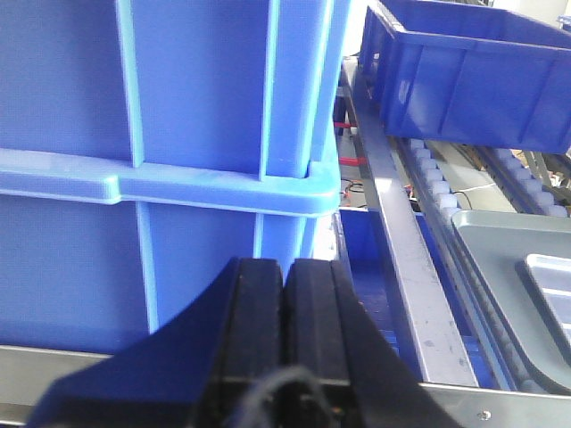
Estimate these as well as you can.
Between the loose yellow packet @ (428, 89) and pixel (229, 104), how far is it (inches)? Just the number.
not in frame
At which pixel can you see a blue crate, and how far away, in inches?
(179, 134), 9.3 inches
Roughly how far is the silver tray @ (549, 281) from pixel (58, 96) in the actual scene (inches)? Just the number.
17.3
